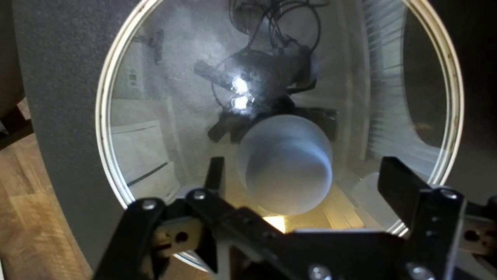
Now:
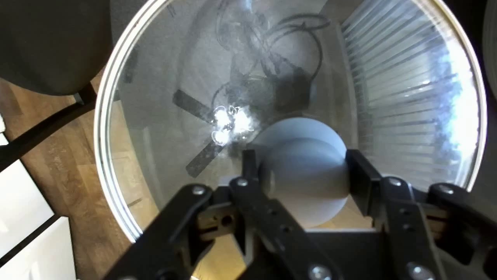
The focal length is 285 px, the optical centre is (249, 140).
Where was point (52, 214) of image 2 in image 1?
out of view
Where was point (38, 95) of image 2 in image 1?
out of view
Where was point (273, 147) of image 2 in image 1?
moved
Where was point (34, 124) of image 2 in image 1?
out of view
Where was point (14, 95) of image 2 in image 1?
out of view
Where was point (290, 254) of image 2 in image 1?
on the gripper
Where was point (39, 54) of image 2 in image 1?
out of view
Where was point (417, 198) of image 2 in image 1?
on the gripper
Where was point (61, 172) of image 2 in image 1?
out of view
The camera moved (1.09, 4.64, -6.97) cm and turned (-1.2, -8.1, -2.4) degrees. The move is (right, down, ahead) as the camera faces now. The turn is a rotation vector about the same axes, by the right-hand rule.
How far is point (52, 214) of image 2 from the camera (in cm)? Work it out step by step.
In image 1: out of view, so can't triangulate
Estimated depth ≈ 146.8 cm
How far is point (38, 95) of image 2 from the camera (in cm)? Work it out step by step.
In image 1: out of view, so can't triangulate
Estimated depth ≈ 124.6 cm
